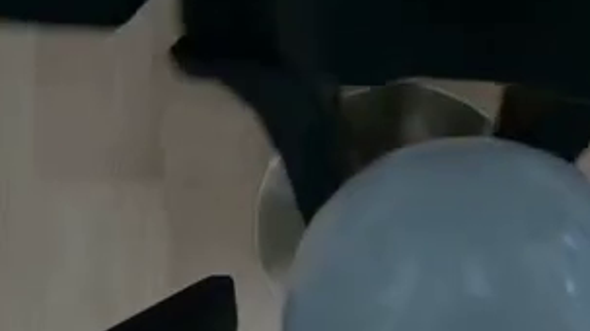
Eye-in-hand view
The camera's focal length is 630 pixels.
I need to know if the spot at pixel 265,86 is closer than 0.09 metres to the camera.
no
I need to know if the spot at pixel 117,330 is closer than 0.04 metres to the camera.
no
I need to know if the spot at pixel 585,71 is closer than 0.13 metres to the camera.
yes
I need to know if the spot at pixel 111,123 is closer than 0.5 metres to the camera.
yes
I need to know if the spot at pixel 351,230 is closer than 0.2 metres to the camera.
yes
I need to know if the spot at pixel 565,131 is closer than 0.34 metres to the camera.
yes
